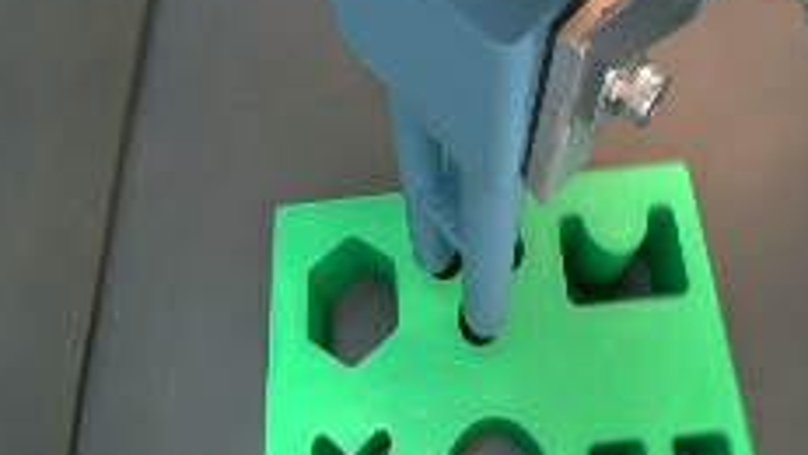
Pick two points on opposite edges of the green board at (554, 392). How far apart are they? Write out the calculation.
True span ~ 22.7 cm
Edge pixels: (271, 392), (736, 392)
Span in pixels = 736 - 271 = 465 px
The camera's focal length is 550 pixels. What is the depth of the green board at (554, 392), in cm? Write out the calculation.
Depth = focal length * true span / span in pixels = 550 * 22.7 / 465 = 26.8 cm
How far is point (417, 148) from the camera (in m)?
0.194
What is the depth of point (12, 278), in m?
0.318
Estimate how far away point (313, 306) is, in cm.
30.1
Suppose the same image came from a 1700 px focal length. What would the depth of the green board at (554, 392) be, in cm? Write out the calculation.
Depth = focal length * true span / span in pixels = 1700 * 22.7 / 465 = 83.0 cm
